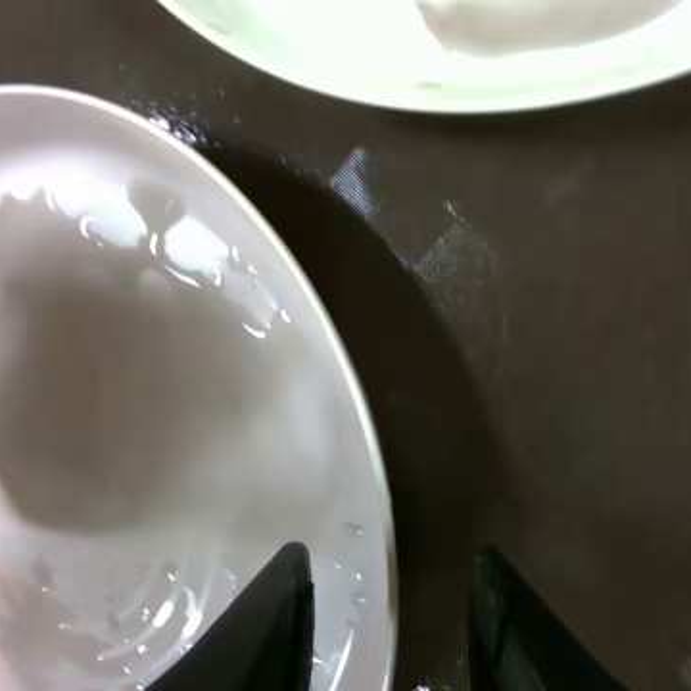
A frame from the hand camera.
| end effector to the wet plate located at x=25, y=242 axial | 7.2 cm |
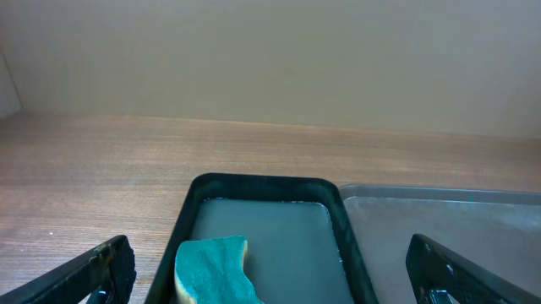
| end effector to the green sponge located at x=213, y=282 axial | 9.2 cm |
